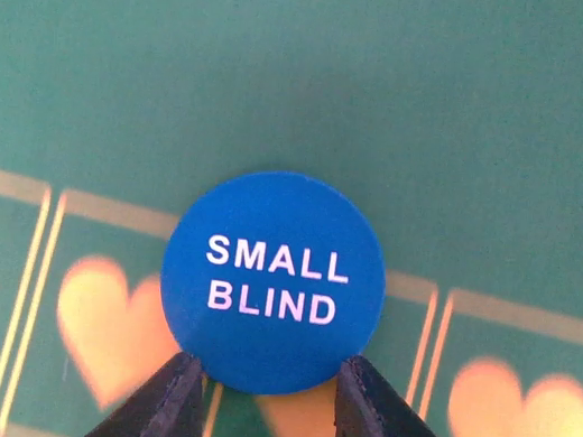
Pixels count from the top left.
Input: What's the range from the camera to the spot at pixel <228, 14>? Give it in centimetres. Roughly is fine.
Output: Roughly 10 cm.
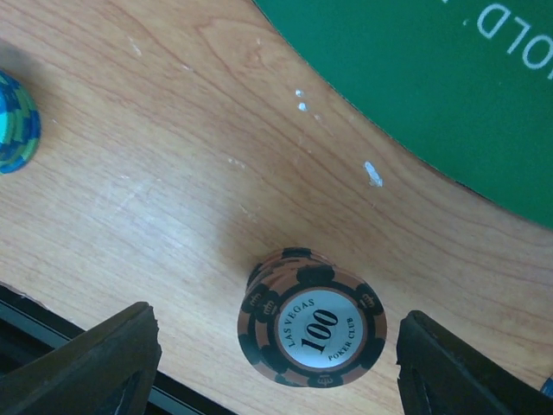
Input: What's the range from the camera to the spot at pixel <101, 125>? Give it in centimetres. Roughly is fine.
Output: Roughly 13 cm.
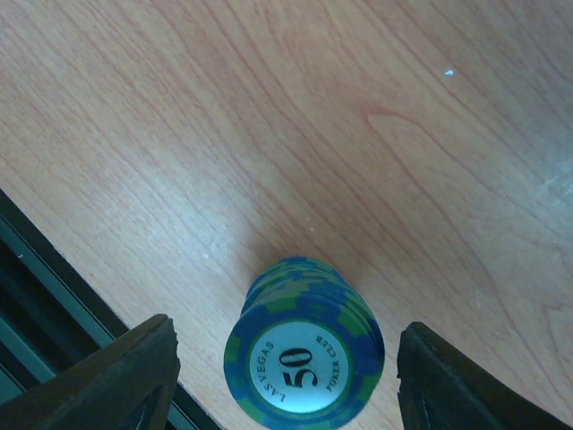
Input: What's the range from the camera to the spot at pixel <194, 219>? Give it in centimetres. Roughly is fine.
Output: Roughly 13 cm.
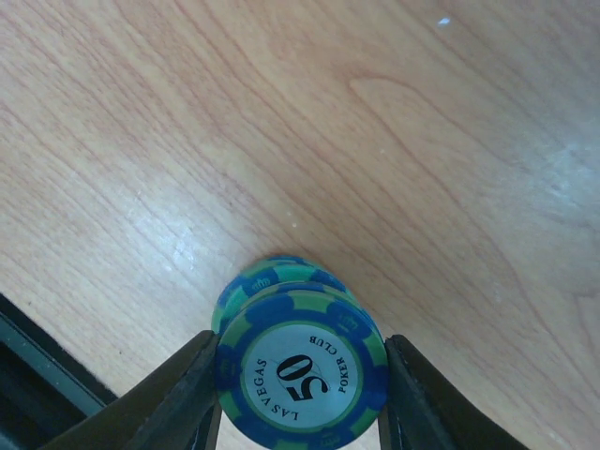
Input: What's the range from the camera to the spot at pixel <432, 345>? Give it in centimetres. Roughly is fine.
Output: Roughly 12 cm.
